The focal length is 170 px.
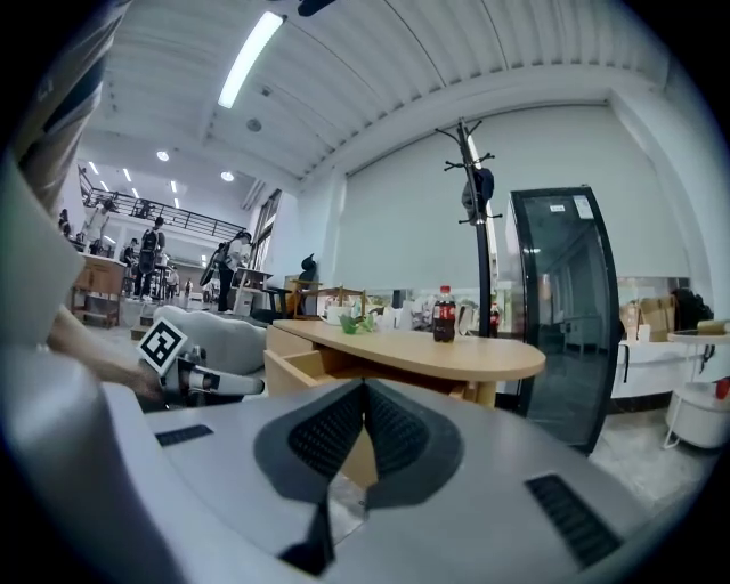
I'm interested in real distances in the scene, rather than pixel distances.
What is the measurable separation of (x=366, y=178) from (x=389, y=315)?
1.91 metres

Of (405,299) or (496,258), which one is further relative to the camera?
(405,299)

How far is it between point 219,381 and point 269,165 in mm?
3664

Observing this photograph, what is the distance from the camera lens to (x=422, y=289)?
4.645 ft

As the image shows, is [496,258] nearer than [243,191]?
Yes

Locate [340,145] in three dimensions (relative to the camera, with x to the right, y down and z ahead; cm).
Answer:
(-42.6, -226.1, 213.6)

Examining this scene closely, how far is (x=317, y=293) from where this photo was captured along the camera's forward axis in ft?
4.71

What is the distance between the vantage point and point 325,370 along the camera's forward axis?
0.43 meters

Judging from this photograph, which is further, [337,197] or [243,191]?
[243,191]

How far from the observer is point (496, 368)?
203 mm

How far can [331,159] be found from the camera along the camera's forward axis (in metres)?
2.26

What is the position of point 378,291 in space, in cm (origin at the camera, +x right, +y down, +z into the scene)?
(9.9, -1.8, 173.2)

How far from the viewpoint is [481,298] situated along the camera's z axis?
682 mm

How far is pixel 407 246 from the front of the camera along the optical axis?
156.9 centimetres

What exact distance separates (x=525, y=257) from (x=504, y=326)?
770 millimetres

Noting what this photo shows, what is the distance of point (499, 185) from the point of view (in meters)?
1.06

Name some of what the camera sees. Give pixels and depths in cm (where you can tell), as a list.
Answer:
- coat stand (477, 195): 70.9 cm
- railed gallery (172, 211)
- tall glass-door cabinet (561, 307)
- ribbed white ceiling (376, 67)

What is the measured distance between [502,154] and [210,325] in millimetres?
2564
